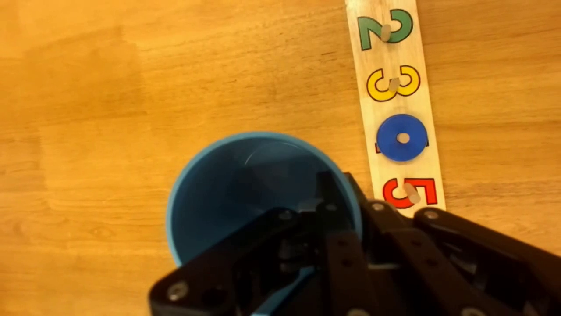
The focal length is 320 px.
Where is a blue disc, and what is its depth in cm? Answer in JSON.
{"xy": [400, 123], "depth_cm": 25.6}
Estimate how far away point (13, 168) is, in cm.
40.1
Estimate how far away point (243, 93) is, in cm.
31.1
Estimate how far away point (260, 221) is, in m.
0.12
